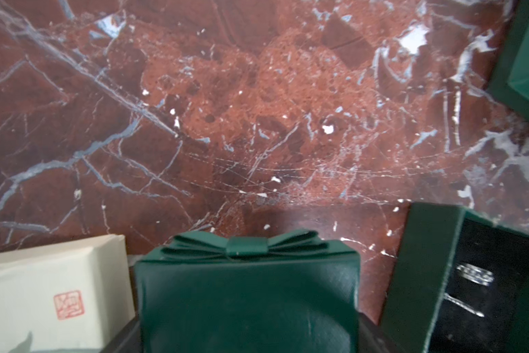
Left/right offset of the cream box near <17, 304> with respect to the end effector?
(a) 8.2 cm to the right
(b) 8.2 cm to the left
(b) 8.2 cm to the left
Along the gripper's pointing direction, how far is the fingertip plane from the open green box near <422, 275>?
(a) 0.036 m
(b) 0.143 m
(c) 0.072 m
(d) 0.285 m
(a) 0.036 m
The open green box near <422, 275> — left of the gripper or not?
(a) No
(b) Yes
(a) No
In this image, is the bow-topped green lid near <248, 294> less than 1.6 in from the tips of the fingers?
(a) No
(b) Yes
(b) Yes
